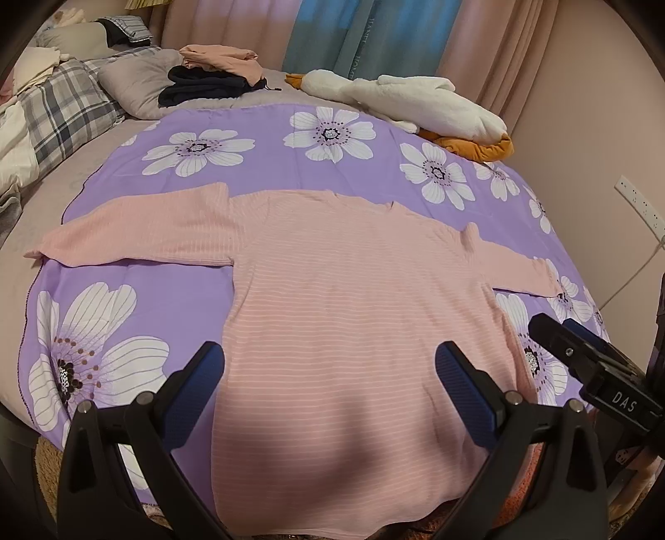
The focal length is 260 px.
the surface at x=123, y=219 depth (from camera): 25.3 centimetres.
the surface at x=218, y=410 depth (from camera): 16.3 centimetres.
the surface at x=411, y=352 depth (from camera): 24.6 centimetres.
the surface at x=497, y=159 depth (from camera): 64.6 centimetres.
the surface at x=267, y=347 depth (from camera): 21.2 centimetres.
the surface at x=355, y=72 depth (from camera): 107.5 centimetres.
